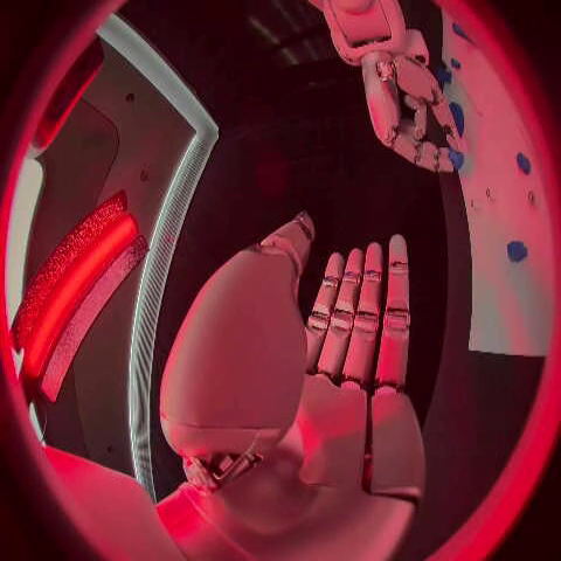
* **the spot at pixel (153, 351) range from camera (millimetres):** 1001
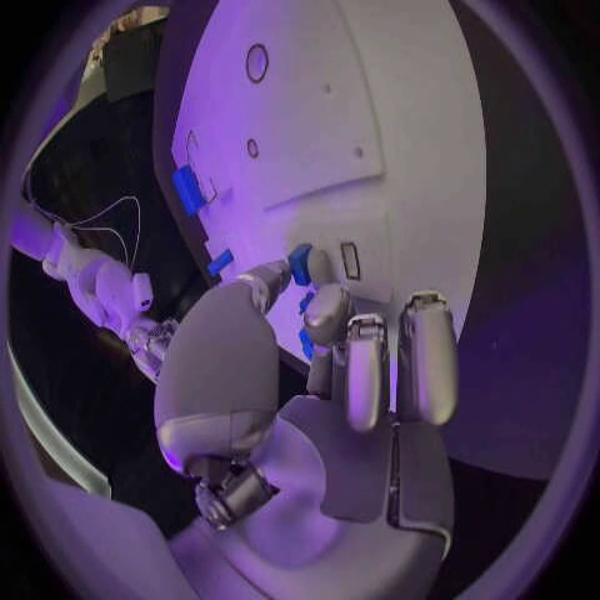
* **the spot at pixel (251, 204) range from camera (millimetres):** 154
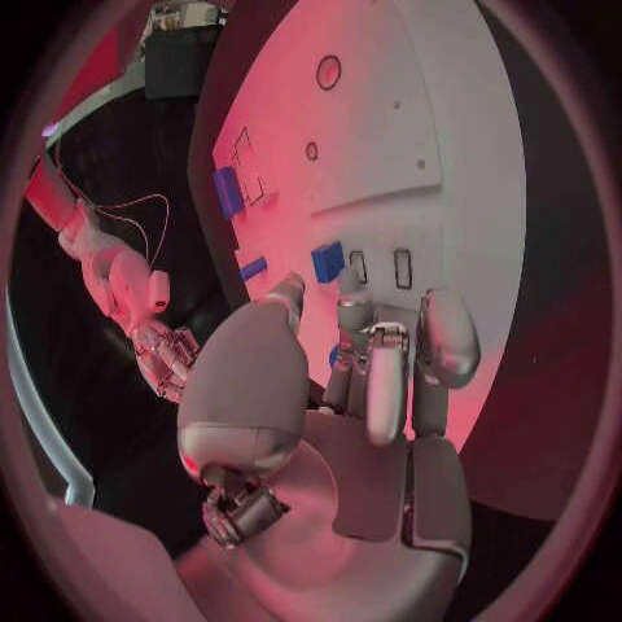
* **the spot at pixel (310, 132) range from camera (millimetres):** 113
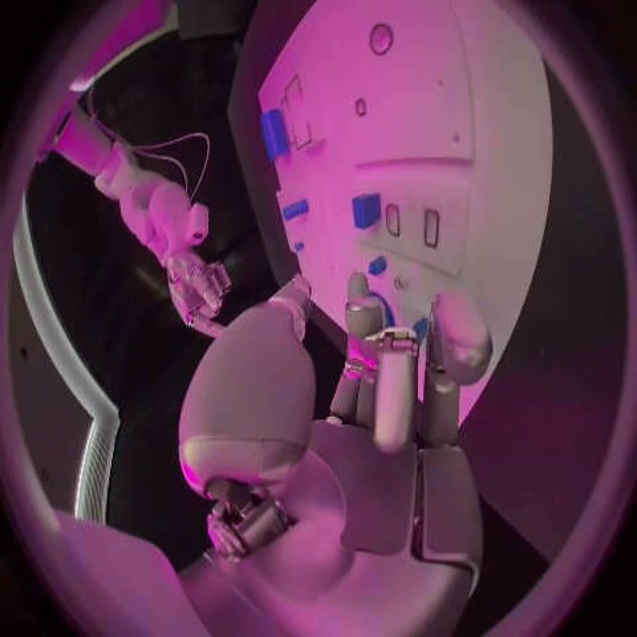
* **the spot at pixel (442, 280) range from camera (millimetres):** 129
